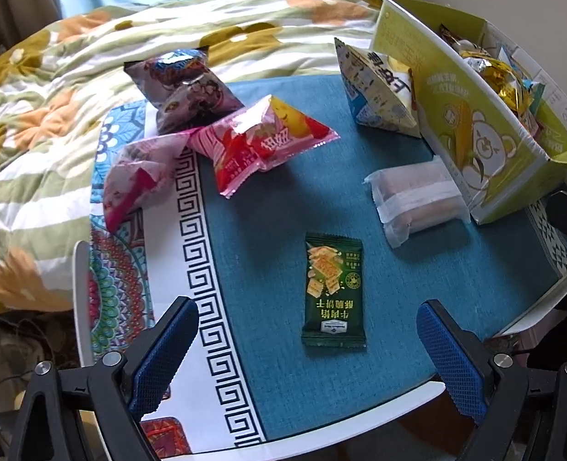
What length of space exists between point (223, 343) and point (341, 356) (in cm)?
9.5

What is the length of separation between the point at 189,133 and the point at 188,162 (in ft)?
0.16

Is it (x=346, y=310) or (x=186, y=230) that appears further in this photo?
(x=186, y=230)

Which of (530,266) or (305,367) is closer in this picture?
(305,367)

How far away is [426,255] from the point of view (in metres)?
0.25

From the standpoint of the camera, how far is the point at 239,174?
0.709 ft

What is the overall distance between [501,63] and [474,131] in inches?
4.68

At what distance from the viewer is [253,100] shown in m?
0.33

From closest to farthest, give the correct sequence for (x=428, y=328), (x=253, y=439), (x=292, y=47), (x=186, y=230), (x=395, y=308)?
(x=428, y=328) → (x=253, y=439) → (x=395, y=308) → (x=186, y=230) → (x=292, y=47)

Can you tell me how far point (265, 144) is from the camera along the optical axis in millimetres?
225

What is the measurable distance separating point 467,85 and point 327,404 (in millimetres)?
315

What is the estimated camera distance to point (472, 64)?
231mm

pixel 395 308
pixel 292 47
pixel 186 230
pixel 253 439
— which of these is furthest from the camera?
pixel 292 47

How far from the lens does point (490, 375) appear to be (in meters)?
0.06

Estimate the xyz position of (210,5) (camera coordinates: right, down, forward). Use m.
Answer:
(-0.285, -0.801, 0.757)

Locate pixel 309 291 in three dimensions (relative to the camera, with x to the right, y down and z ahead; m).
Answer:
(0.021, 0.049, 0.225)

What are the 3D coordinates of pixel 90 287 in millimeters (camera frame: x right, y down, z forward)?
(-169, 50, 202)

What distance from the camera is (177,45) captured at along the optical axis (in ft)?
2.16

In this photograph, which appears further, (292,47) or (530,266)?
(292,47)

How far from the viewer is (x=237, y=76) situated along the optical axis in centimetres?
58.1

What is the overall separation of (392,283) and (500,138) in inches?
6.71

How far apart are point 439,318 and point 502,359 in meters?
0.03

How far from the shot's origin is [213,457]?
16.1 centimetres
